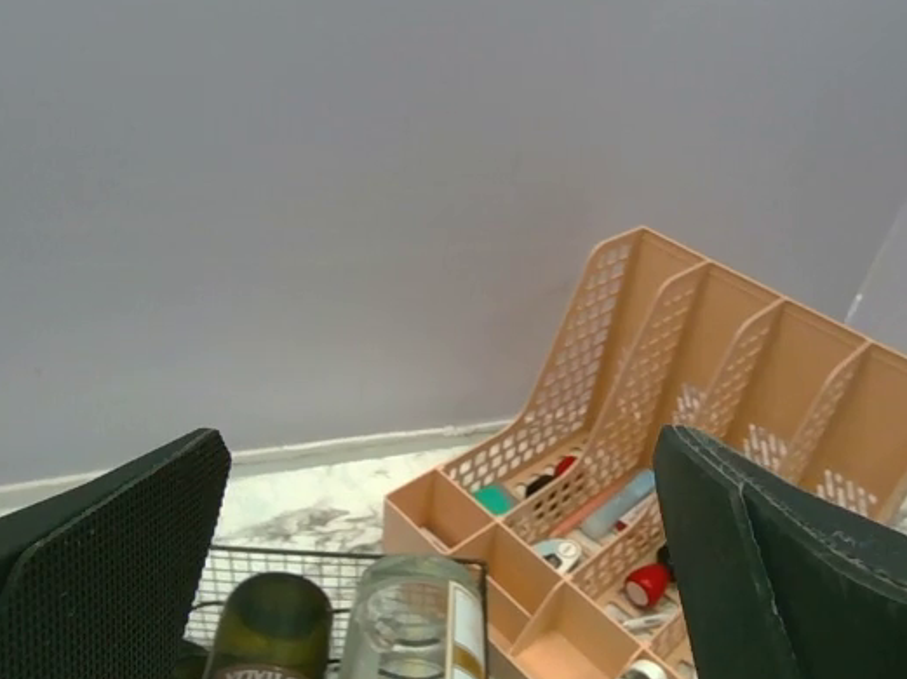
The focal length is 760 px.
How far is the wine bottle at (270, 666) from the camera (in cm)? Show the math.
Actual span ≈ 6.6 cm
Edges: (210, 662), (324, 670)
Span in the image = √((324 − 210)² + (670 − 662)²) = 114 px
Distance from the camera = focal length × actual span ÷ span in the image = 760 × 6.6 ÷ 114 = 44.0 cm
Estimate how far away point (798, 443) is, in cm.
63.3
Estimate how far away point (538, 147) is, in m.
0.724
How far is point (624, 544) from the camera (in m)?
0.688
